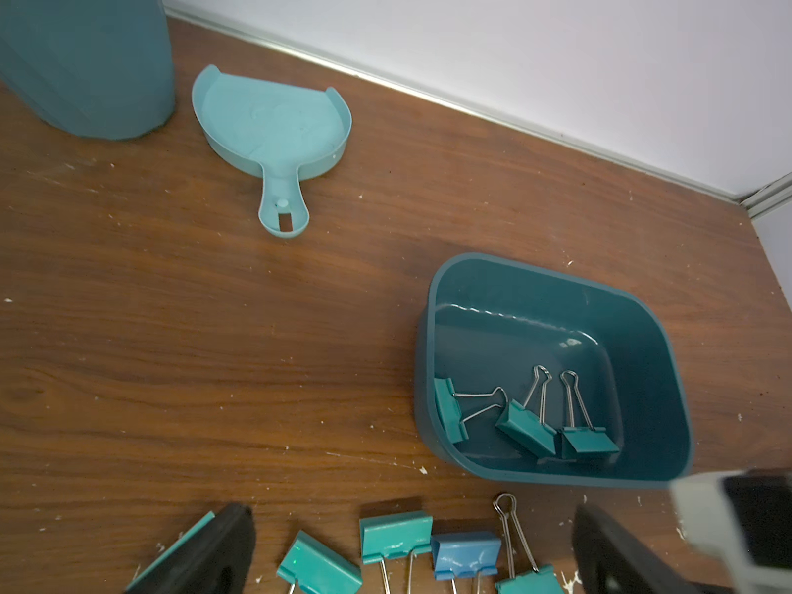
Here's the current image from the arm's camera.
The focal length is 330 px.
<question>What's the left/right, up/down, in/out move that gets the jaws onto the light-teal dustpan at pixel [276, 128]?</question>
<answer>It needs 13.2 cm to the left, 9.5 cm up and 31.9 cm forward.</answer>
<question>Quick one: lateral offset from the jaws to the light blue clip at pixel [465, 553]?</question>
<answer>4.3 cm to the right, approximately.</answer>
<question>how much further forward from the jaw tips to the teal binder clip at pixel [395, 537]</question>
<answer>About 8.5 cm, forward only.</answer>
<question>Looking through the wrist camera, do I go up or down to face the teal binder clip at pixel [395, 537] head-on?</question>
<answer>Down.</answer>
<question>how far sideways is the teal binder clip at pixel [395, 537] from the tool tip</question>
<answer>0.9 cm to the left to line up with the teal binder clip at pixel [395, 537].</answer>
<question>Advance the TCP 4 cm along its approach direction: would it remain short of the light blue clip at pixel [465, 553]?</question>
<answer>yep</answer>
